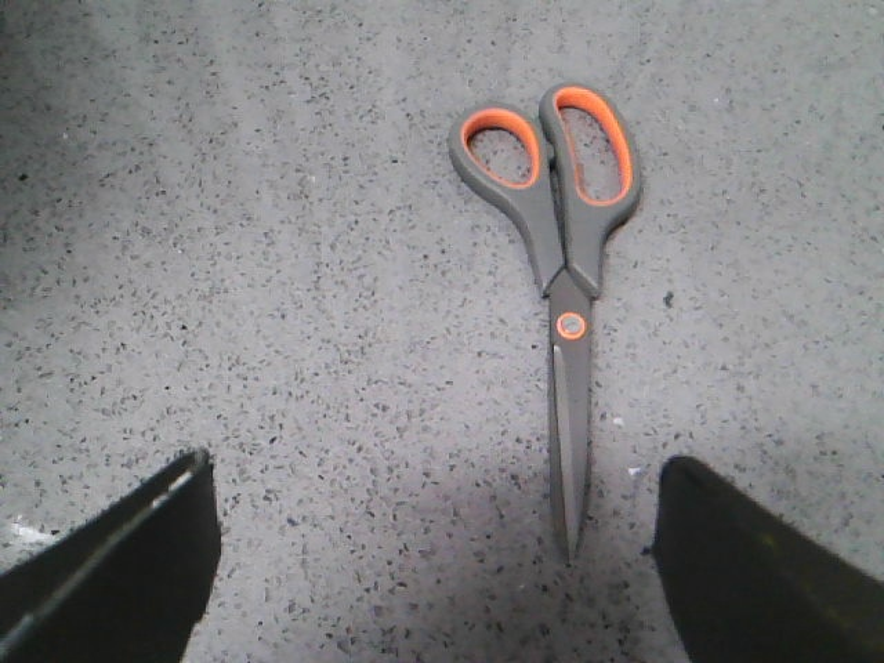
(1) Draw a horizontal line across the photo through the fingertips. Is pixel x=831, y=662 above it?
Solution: No.
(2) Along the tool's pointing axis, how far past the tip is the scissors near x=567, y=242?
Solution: Still 16.2 cm.
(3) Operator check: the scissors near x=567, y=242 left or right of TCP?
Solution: For the scissors near x=567, y=242, it's right.
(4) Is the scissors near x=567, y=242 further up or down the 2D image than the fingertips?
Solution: The scissors near x=567, y=242 is further up in the 2D image.
